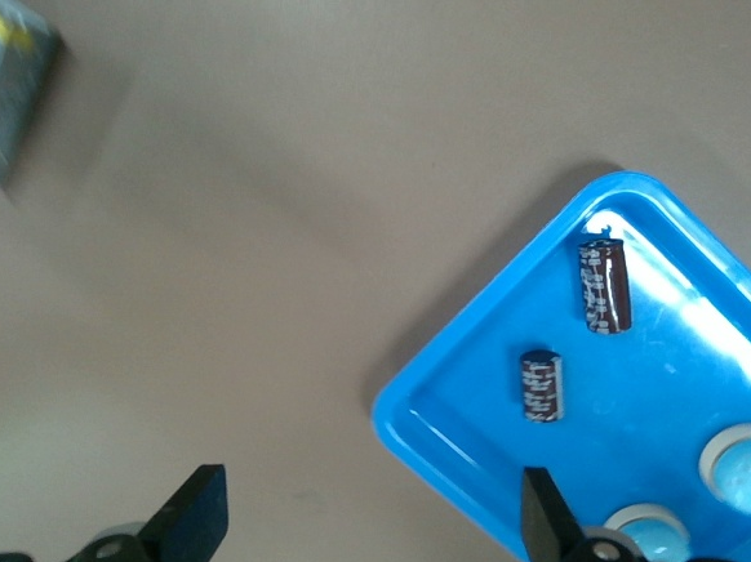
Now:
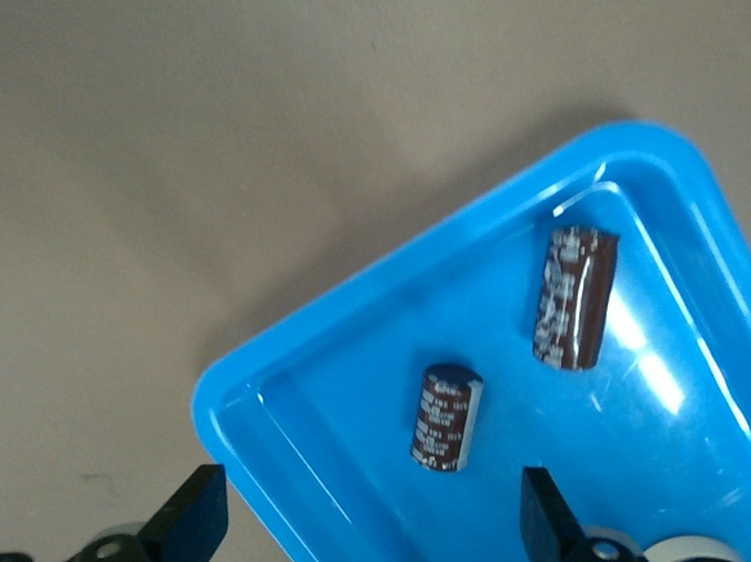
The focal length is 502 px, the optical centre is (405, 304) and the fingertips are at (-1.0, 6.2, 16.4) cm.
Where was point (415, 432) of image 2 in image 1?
[524, 400]
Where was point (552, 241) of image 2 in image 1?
[581, 255]
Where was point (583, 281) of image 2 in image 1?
[608, 275]
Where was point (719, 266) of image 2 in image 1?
[694, 244]
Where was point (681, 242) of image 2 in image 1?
[665, 235]
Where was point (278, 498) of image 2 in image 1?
[443, 470]
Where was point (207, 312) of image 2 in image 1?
[360, 360]
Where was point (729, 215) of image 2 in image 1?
[690, 214]
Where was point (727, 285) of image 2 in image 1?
[704, 256]
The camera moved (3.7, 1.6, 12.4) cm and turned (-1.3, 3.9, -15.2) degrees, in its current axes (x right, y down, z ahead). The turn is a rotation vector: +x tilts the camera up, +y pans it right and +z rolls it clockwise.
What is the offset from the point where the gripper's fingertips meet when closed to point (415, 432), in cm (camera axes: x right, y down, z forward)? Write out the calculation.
Same point in image 1: (524, 400)
Lens distortion: small
With the camera's turn undone = (524, 400) rotated by (1.3, -3.9, 15.2) degrees = (461, 410)
Parallax in x = 461 - 415 = 46 px
Pixels from centre = 461 - 405 = 56 px
Depth = (focal length * move right - pixels from centre * move ahead) / parallax = (502 * 3.7 - 56 * 12.4) / 46 = (1857.4 - 694.4) / 46 = 1163 / 46 = 25.3 cm
Right of the camera = (x - centre x) * depth / focal length = (415 - 405) * 25.3 / 502 = 0.5 cm
Down from the camera = (y - centre y) * depth / focal length = (432 - 304) * 25.3 / 502 = 6.5 cm
Offset = (right, down, depth) - fingertips = (0.5, 6.5, 25.3) - (-1.0, 6.2, 16.4) = (1.5, 0.3, 8.9) cm
Would the fingertips close on that exact spot? no
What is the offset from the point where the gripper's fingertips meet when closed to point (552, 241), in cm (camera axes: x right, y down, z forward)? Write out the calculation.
Same point in image 1: (581, 255)
Lens distortion: small
With the camera's turn undone = (581, 255) rotated by (1.3, -3.9, 15.2) degrees = (552, 287)
Parallax in y = 287 - 241 = 46 px
Pixels from centre = 287 - 304 = -17 px
Depth = (focal length * move down - pixels from centre * move ahead) / parallax = (502 * 1.6 - (-17) * 12.4) / 46 = (803.2 - (-210.8)) / 46 = 1014 / 46 = 22.0 cm
Right of the camera = (x - centre x) * depth / focal length = (552 - 405) * 22.0 / 502 = 6.4 cm
Down from the camera = (y - centre y) * depth / focal length = (241 - 304) * 22.0 / 502 = -2.8 cm
Offset = (right, down, depth) - fingertips = (6.4, -2.8, 22.0) - (-1.0, 6.2, 16.4) = (7.4, -9.0, 5.6) cm
Would the fingertips close on that exact spot? no
